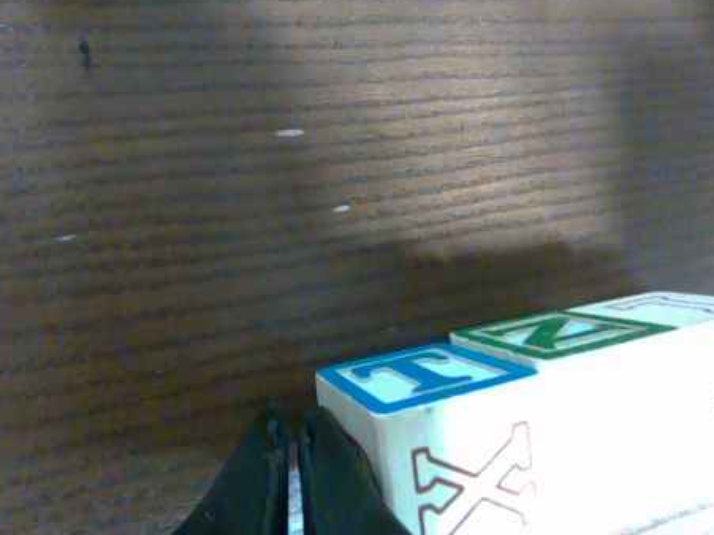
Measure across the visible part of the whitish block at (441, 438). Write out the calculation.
Physical span ≈ 2.7 cm
Edges: (354, 440), (533, 437)
Apparent span = √((533 − 354)² + (440 − 437)²) = 179 px
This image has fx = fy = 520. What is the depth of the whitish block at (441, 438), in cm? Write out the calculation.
Distance = focal length × physical span / apparent span = 520 × 2.7 / 179 = 7.8 cm
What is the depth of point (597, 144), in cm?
12.2
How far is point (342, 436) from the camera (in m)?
0.078
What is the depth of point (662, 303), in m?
0.108
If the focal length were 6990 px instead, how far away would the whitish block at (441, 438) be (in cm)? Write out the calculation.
Distance = focal length × physical span / apparent span = 6990 × 2.7 / 179 = 105.4 cm
